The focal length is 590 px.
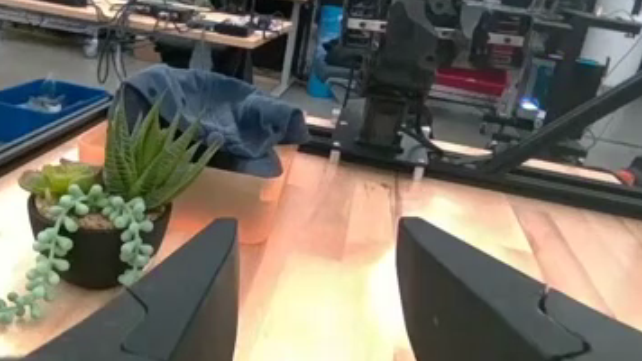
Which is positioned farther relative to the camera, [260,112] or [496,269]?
[260,112]

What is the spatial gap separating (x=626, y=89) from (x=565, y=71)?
3066 millimetres

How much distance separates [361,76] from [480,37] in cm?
19.8

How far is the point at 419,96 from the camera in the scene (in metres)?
0.746

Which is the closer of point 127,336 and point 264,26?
point 127,336

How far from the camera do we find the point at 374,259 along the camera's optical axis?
1.757 feet

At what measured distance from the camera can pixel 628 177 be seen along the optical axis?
79.9cm

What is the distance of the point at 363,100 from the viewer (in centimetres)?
81.9

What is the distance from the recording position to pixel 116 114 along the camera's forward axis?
0.401m

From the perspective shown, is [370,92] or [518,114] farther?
[518,114]

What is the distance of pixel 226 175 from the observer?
0.508m

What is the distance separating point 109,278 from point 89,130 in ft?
1.136

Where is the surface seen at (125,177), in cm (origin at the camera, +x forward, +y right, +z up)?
(39.2, -13.5, 0.2)

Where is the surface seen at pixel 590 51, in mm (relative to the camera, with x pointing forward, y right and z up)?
(3520, 1571, 761)

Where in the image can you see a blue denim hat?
[210, 112]

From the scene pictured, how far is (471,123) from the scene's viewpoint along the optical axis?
3.609 metres

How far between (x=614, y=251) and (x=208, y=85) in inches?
18.12

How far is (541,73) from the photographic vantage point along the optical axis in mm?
3656
